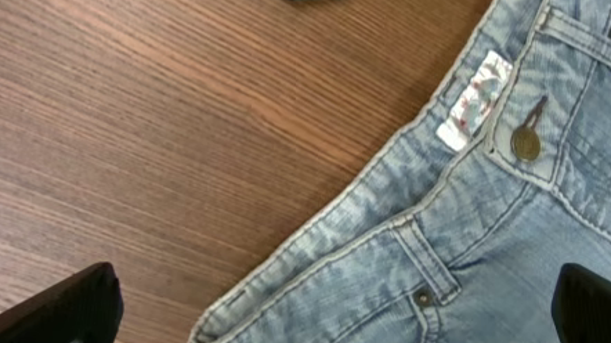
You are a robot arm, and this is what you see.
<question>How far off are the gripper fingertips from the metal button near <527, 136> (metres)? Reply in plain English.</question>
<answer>Measured from the fingertips, the metal button near <527, 136> is 0.168 m away.</answer>
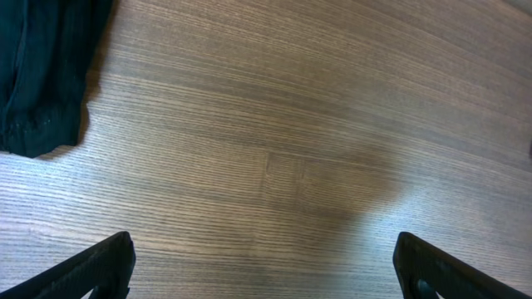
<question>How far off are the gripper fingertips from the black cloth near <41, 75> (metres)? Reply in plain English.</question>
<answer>Measured from the fingertips, the black cloth near <41, 75> is 0.178 m away.</answer>
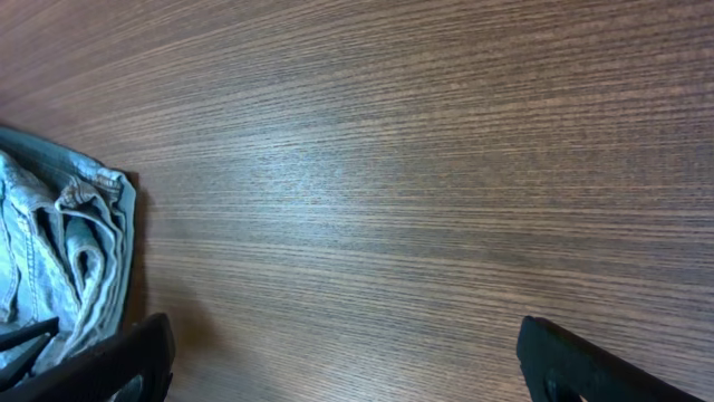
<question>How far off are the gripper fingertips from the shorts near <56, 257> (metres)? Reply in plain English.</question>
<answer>Measured from the fingertips, the shorts near <56, 257> is 0.291 m away.</answer>
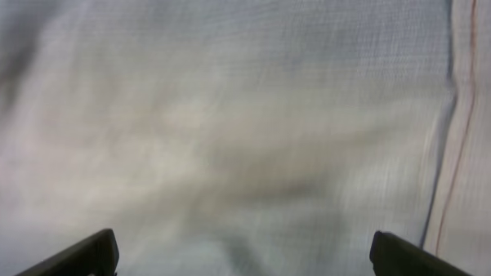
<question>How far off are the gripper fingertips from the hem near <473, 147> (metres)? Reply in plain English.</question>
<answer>Measured from the fingertips, the hem near <473, 147> is 0.098 m away.</answer>
